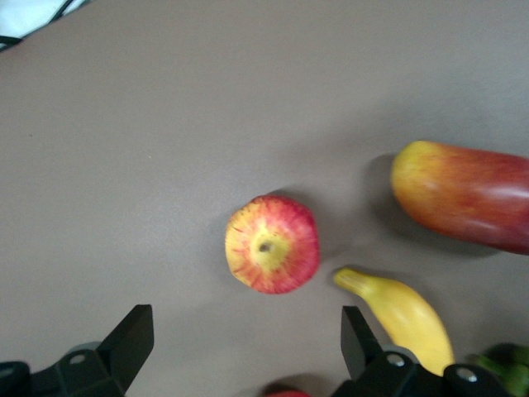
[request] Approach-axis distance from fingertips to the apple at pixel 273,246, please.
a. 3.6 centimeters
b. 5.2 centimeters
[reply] b
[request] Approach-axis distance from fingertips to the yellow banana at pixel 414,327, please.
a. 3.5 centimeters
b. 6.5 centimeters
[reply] b
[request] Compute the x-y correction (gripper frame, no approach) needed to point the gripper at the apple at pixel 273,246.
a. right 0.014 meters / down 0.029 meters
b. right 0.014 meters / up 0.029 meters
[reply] b
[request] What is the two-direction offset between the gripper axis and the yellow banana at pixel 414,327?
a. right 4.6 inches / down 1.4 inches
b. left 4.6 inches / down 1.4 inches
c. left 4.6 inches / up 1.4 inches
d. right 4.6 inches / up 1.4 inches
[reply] a
